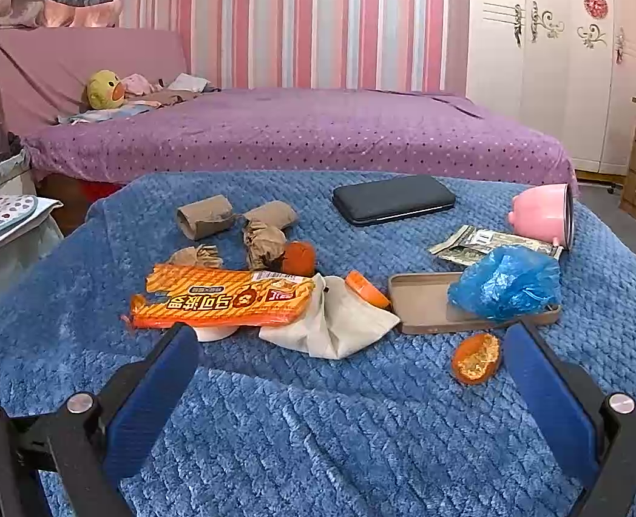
The vector from the dark phone at pixel x=392, y=199 to the foil packet at pixel x=471, y=239 has a length of 12 centimeters.
The dark phone at pixel x=392, y=199 sits 46 centimeters from the camera.
Looking through the camera, the orange peel at pixel x=476, y=358 is about 22 centimeters away.
